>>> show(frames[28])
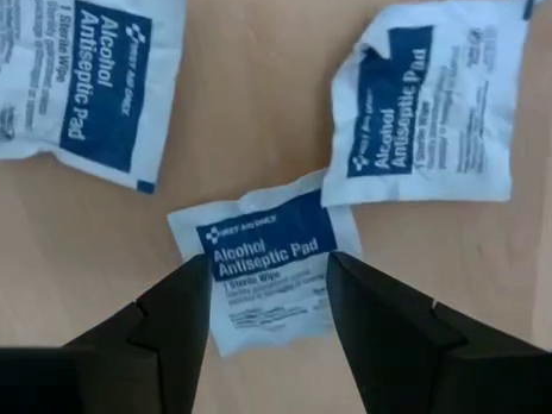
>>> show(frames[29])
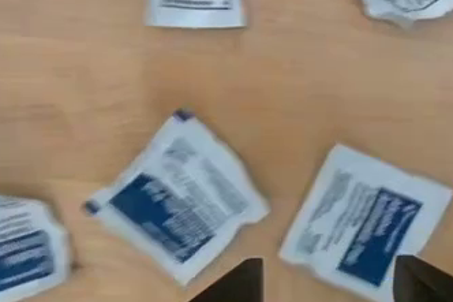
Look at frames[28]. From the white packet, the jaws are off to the right as seen in the photo.
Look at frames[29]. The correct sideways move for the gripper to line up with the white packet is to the right.
